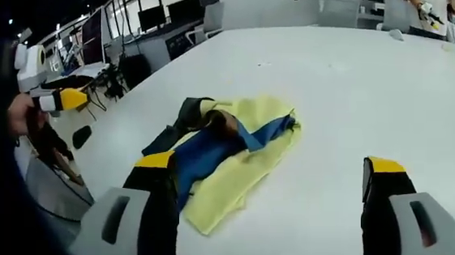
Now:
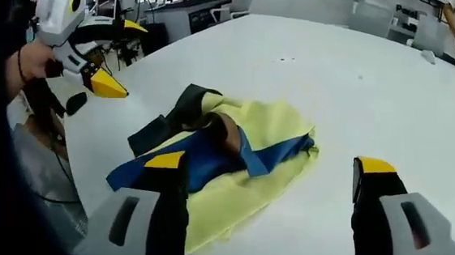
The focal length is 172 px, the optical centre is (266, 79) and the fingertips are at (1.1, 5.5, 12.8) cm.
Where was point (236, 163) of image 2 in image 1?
[238, 144]
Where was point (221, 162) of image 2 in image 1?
[225, 147]
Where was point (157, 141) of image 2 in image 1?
[168, 145]
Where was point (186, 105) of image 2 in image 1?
[187, 113]
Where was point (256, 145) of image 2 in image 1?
[250, 129]
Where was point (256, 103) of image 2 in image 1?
[243, 99]
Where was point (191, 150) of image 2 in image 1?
[199, 143]
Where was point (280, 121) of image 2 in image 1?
[264, 108]
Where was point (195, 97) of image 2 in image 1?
[194, 105]
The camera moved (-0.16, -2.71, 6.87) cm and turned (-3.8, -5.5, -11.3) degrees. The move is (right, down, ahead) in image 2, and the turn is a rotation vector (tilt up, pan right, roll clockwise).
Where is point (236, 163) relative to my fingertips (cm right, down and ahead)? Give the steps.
Same point in image 1: (238, 144)
Lens distortion: too large to triangulate
Depth: about 20.1 cm
Right of the camera: about -4.0 cm
Down from the camera: about 10.8 cm
From the fingertips = (right, down, depth) - fingertips = (-4.0, 10.8, 20.1) - (1.1, 5.5, 12.8) = (-5.1, 5.3, 7.3) cm
If I closed now, would that point be between the fingertips? no
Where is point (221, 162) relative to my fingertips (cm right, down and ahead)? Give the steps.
Same point in image 1: (225, 147)
Lens distortion: too large to triangulate
Depth: about 19.5 cm
Right of the camera: about -5.9 cm
Down from the camera: about 10.5 cm
From the fingertips = (right, down, depth) - fingertips = (-5.9, 10.5, 19.5) - (1.1, 5.5, 12.8) = (-7.0, 5.0, 6.7) cm
If I closed now, would that point be between the fingertips? no
